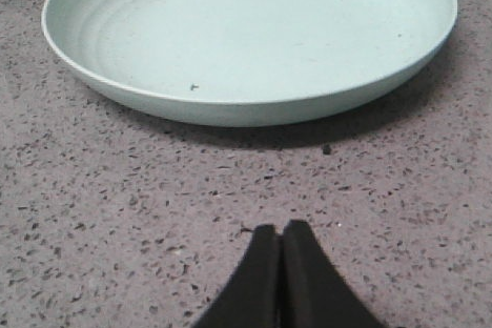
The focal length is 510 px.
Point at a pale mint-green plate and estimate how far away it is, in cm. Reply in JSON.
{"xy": [261, 24], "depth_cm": 28.2}
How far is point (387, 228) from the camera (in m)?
0.174
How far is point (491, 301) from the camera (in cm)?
15.3
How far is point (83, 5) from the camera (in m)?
0.272
